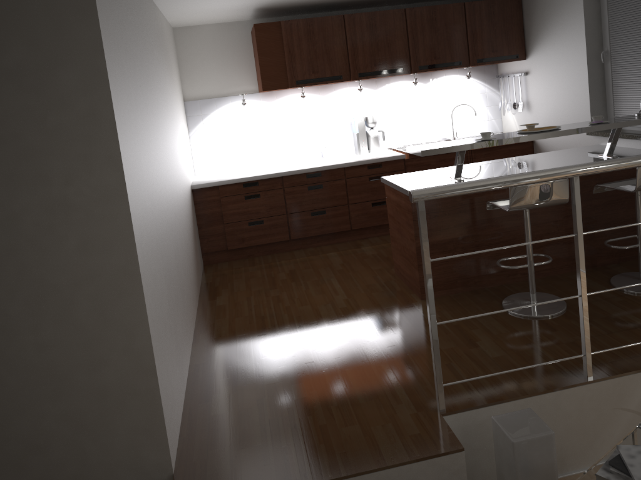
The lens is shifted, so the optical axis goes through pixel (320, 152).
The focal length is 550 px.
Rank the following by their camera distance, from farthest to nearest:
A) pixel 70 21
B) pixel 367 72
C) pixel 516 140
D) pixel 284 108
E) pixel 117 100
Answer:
pixel 284 108
pixel 367 72
pixel 516 140
pixel 117 100
pixel 70 21

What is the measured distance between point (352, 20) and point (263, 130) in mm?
1494

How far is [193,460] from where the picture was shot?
94.6 inches

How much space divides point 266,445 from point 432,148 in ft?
6.59

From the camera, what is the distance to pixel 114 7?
247cm

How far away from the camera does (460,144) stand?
3.60 meters

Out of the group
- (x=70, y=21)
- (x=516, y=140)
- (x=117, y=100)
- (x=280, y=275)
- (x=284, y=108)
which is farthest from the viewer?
(x=284, y=108)

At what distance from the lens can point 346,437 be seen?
2.43m

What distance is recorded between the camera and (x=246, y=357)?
3.29 metres

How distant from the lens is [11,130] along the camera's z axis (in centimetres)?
210

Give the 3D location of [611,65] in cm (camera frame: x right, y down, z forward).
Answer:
(245, -73, 461)

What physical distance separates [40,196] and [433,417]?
6.39 ft

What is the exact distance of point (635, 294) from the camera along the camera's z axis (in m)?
3.51

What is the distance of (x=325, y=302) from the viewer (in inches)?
158

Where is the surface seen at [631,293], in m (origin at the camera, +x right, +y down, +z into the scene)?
(2.00, 0.91, 3.53)

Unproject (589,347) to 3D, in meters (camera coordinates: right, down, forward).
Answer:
(1.29, 0.94, 2.63)

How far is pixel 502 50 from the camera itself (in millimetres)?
5549

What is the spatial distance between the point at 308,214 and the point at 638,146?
2889 mm

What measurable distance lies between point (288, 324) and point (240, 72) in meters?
2.95

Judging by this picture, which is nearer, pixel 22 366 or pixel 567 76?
pixel 22 366

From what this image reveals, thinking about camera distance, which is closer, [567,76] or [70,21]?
[70,21]

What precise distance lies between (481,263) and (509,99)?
2.66 metres

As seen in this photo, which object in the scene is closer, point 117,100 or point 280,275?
point 117,100
